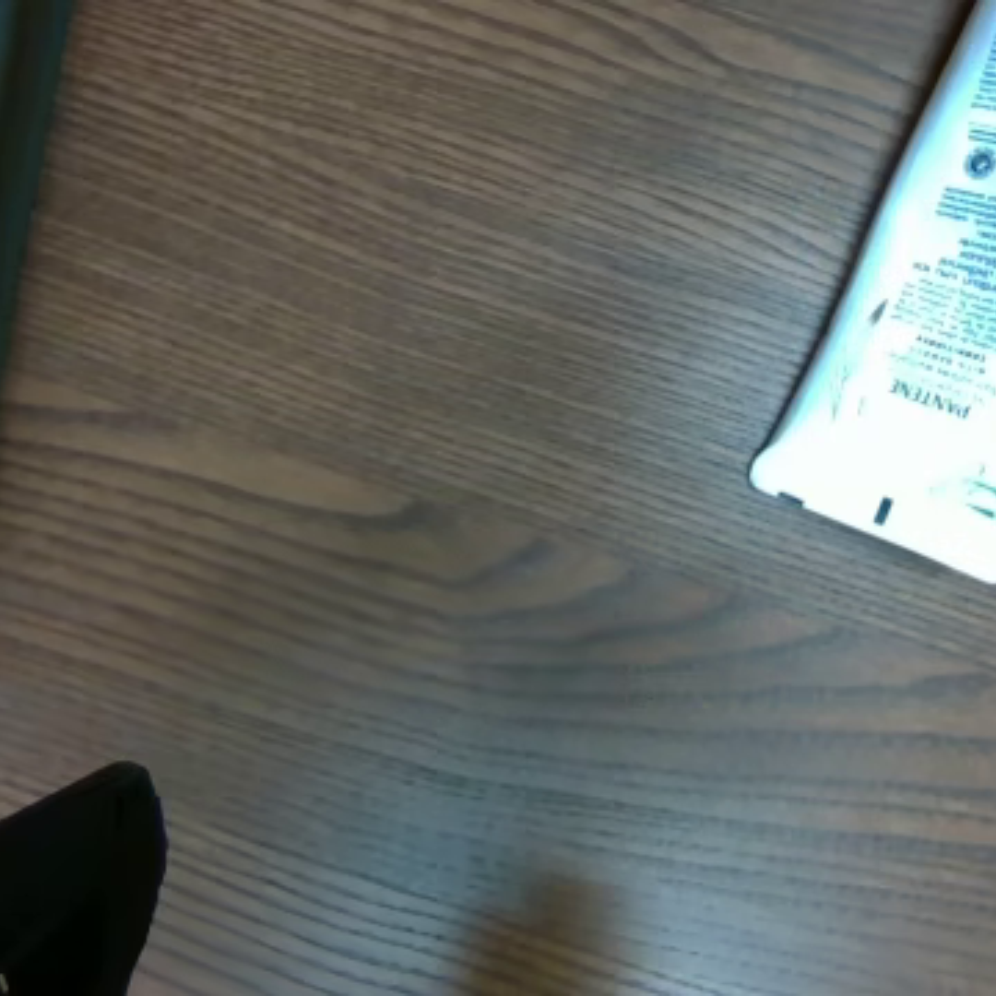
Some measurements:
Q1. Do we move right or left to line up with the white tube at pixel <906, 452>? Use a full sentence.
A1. In the photo, the white tube at pixel <906, 452> is found to the right of the gripper.

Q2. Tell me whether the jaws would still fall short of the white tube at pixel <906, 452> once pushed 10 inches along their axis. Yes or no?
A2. no

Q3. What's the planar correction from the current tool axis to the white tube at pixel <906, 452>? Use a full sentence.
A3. In the tool frame, pointing the fingers straight at the white tube at pixel <906, 452> calls for a shift of 3.1 inches right and 0.9 inches down.

